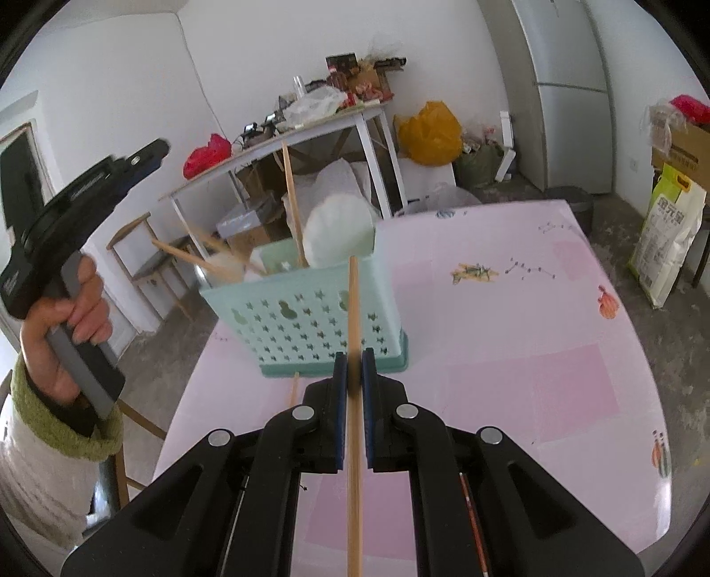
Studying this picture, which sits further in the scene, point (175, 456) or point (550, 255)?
point (550, 255)

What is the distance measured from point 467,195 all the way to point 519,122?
0.897m

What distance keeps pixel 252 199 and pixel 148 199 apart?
2.727 feet

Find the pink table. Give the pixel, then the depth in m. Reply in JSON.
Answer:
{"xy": [532, 355], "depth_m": 0.231}

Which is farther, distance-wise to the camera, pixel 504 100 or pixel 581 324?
pixel 504 100

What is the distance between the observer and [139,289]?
1.375 metres

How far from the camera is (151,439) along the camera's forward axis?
827mm

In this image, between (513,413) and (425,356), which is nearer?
(513,413)

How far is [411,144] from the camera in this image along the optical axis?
4.791 ft

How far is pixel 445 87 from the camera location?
57.77 inches

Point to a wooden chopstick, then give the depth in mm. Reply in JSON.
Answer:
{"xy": [353, 435], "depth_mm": 104}

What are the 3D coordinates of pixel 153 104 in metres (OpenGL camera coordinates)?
(-1.579, 1.499, -1.333)

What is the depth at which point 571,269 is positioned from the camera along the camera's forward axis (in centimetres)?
29.2

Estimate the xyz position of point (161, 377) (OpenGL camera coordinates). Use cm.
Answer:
(-99.2, -43.6, -112.3)

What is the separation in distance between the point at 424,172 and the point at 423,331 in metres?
1.521

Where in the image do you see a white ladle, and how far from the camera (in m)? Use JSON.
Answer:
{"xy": [339, 231], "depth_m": 0.214}

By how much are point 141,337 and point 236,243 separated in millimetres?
1058

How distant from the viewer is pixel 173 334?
4.578 feet

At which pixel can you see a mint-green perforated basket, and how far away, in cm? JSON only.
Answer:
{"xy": [310, 320], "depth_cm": 24.6}

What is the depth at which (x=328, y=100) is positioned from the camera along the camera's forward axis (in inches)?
32.78

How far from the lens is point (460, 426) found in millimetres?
209
